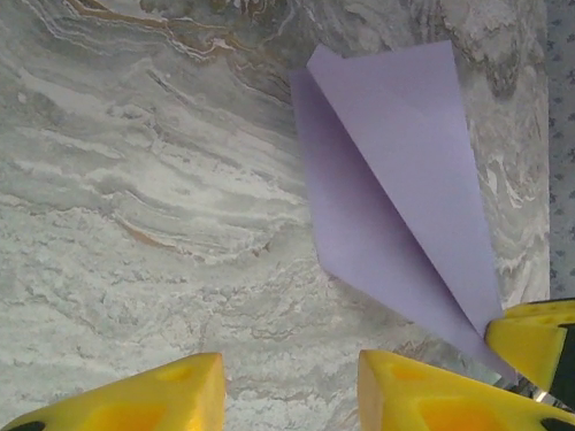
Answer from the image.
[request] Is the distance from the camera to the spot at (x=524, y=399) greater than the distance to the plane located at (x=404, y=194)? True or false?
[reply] false
